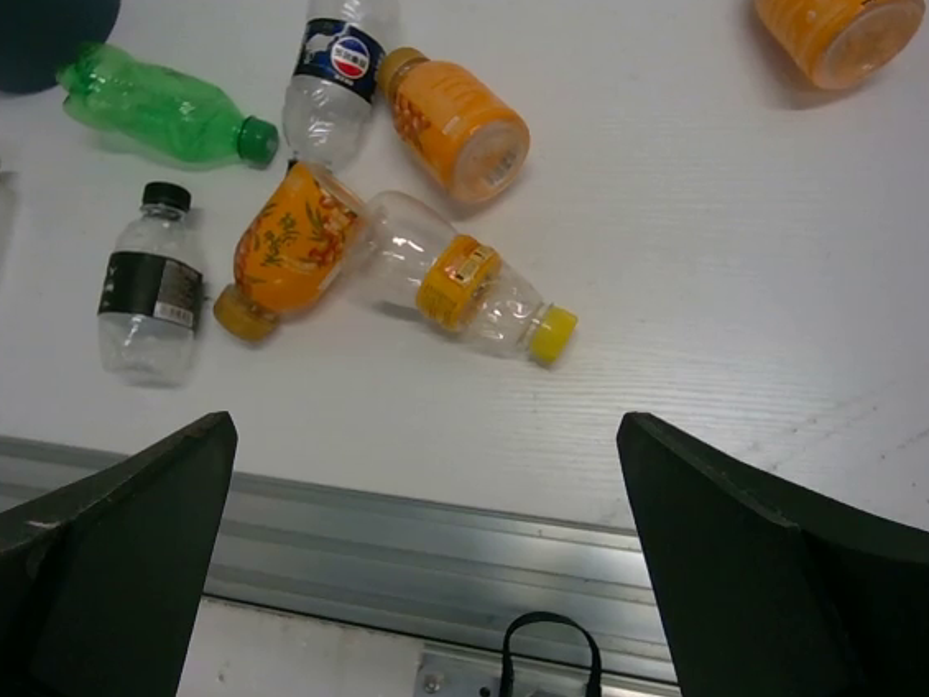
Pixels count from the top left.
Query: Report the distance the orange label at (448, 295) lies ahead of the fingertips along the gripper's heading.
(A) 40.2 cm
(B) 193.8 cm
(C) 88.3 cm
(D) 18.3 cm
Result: (D)
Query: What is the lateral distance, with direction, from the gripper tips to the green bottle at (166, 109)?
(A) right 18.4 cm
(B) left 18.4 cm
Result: (B)
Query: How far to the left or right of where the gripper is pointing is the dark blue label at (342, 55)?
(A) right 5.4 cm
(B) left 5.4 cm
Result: (B)
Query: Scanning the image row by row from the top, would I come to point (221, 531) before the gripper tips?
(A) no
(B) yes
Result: (A)
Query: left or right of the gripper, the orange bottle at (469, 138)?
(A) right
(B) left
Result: (A)
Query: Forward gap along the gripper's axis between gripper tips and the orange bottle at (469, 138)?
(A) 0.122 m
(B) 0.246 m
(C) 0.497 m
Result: (B)
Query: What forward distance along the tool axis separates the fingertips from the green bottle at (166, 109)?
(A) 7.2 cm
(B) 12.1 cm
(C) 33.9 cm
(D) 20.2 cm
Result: (C)
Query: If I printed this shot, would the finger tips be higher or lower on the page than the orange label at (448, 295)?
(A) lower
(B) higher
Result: (A)
